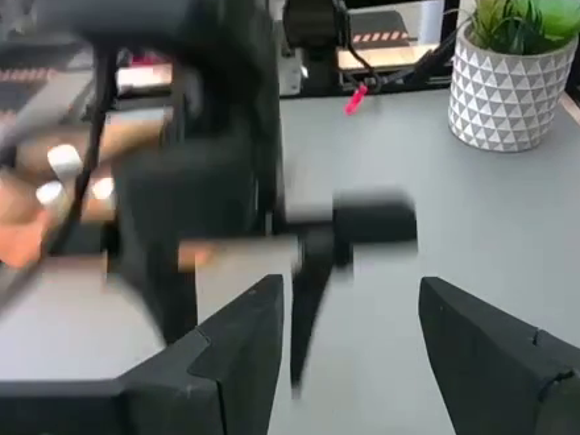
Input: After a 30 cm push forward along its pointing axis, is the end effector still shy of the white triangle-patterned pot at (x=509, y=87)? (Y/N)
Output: Y
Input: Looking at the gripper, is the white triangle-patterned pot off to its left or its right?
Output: right
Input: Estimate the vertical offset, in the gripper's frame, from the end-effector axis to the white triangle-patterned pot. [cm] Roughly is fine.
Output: up 3
